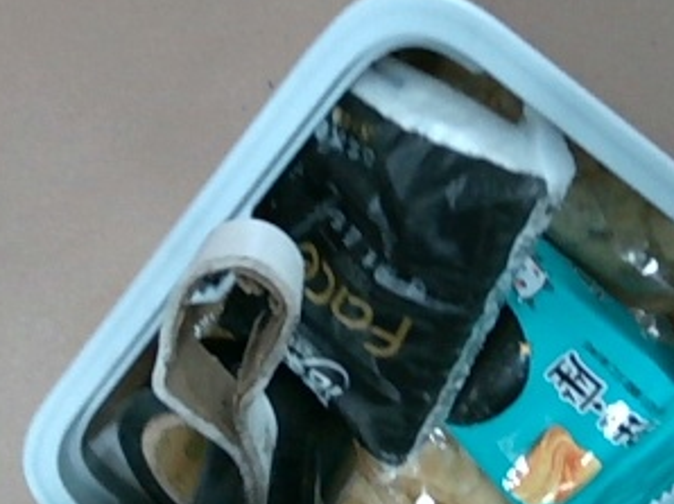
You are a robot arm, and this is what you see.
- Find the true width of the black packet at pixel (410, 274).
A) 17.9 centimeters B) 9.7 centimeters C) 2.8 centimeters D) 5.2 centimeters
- D) 5.2 centimeters
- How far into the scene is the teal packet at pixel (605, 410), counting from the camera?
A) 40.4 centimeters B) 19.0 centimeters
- B) 19.0 centimeters
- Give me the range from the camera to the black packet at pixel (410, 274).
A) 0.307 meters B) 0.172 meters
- B) 0.172 meters
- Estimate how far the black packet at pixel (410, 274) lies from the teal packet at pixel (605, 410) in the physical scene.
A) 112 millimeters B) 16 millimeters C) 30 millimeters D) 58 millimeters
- D) 58 millimeters
